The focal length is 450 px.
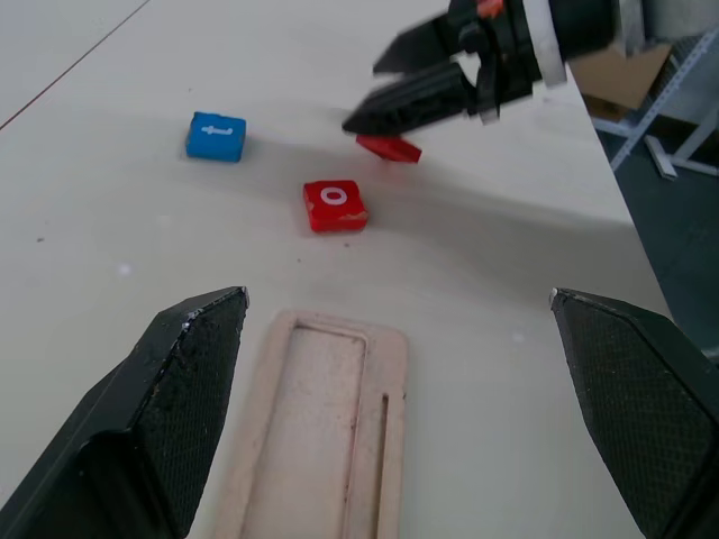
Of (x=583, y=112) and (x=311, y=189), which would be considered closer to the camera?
(x=311, y=189)

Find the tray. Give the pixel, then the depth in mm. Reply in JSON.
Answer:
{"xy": [320, 434], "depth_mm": 168}

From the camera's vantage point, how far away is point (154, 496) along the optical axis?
6.3 centimetres

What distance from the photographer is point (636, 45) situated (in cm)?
20.0

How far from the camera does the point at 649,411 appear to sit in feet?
0.23

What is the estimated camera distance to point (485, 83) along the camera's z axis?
21.8cm

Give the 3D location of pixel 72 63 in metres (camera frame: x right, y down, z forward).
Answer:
(-0.194, -0.141, 0.295)

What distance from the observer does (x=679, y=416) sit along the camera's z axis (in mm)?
63

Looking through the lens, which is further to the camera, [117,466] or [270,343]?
[270,343]

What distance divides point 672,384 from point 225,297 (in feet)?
0.26

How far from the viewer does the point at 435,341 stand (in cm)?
20.4

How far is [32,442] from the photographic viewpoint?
14.9 centimetres

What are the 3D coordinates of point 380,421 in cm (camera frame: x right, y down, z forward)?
(0.8, 5.9, 17.4)

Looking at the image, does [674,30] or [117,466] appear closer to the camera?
[117,466]

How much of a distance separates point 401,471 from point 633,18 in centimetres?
21.8

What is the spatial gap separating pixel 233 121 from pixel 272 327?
0.14 m

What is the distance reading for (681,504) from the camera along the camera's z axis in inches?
2.45

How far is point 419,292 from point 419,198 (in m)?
0.07
